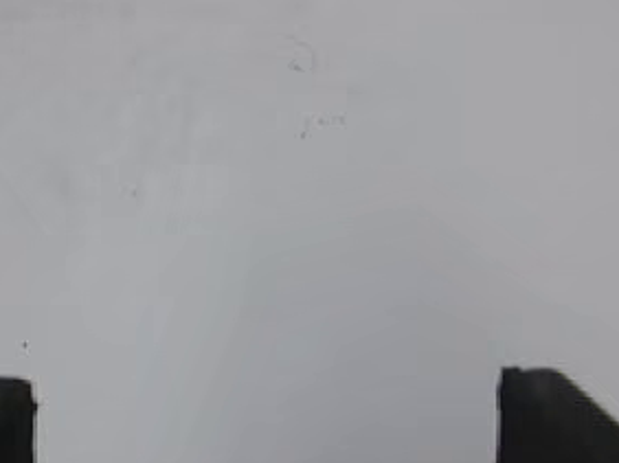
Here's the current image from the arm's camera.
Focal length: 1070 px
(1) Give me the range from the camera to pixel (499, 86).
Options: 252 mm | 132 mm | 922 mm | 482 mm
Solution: 482 mm
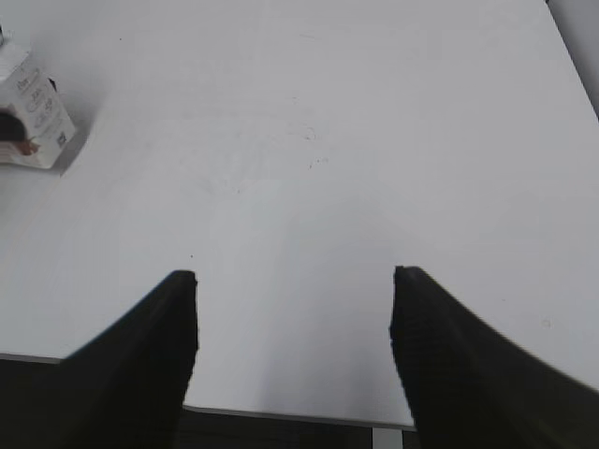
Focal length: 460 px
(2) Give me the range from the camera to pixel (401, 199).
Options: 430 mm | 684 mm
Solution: 430 mm
